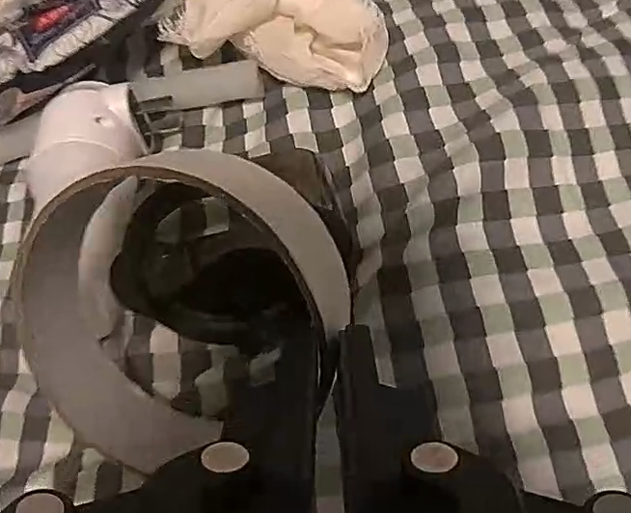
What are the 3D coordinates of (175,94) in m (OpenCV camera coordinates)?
(-0.058, -0.065, 0.232)

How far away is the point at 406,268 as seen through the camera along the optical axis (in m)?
0.189

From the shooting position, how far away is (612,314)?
6.70 inches

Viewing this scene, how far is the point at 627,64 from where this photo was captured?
211 mm

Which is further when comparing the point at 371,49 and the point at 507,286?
the point at 371,49

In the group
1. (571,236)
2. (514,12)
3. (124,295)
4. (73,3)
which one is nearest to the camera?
(124,295)

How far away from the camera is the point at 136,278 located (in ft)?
0.542

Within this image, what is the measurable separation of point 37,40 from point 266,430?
197mm

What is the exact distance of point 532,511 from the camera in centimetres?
7.0

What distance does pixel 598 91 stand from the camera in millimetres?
207

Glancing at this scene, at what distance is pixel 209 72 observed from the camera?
234 millimetres

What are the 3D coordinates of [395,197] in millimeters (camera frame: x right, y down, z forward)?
(27, -20, 203)

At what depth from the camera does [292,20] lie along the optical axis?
0.223 metres

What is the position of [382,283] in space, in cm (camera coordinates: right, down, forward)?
(2.1, 0.8, 18.7)

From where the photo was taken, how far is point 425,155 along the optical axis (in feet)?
0.685

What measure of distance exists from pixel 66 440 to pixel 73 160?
0.097 m

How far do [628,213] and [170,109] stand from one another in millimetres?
183

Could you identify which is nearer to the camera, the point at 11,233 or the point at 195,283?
the point at 195,283

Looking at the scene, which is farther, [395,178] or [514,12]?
[514,12]

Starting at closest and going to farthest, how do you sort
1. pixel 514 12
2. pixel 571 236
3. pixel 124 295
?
1. pixel 124 295
2. pixel 571 236
3. pixel 514 12

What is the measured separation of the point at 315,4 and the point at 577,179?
121mm

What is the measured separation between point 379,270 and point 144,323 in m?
0.081

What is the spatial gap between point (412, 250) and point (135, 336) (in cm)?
9.6
